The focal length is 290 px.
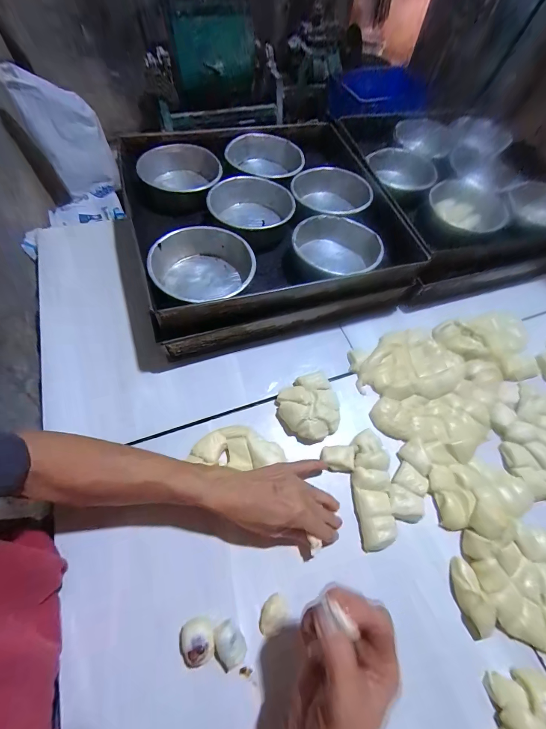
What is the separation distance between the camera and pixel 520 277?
0.634 metres

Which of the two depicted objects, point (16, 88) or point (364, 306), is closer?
point (364, 306)

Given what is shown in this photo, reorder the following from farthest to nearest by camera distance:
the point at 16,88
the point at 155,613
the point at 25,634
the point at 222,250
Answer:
the point at 16,88 > the point at 222,250 > the point at 155,613 > the point at 25,634

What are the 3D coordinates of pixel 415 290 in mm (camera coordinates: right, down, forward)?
(271, -141, 562)

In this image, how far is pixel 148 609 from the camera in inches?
14.04

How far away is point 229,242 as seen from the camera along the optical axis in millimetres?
512

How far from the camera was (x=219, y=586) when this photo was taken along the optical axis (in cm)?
38.2

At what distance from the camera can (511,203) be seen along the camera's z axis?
62.0 cm

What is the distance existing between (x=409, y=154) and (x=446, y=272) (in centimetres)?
34.0

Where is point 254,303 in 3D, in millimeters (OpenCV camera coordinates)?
(-28, -92, 444)

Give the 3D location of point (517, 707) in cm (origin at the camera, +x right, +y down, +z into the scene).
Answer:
(25.7, 35.9, 30.9)

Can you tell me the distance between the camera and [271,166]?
67.3cm

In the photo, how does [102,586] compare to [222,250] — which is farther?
[222,250]

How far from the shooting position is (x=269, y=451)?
416mm

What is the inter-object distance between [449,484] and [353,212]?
487mm

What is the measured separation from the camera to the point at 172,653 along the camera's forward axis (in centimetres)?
33.7

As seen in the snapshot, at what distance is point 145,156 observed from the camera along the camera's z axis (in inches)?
22.90

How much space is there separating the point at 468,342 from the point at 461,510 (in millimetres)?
286

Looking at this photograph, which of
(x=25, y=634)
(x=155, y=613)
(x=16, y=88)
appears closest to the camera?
(x=25, y=634)

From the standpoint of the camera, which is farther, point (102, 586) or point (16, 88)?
point (16, 88)

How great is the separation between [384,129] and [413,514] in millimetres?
843

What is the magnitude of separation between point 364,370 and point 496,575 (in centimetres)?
30.8

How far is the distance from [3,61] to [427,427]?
2129 millimetres
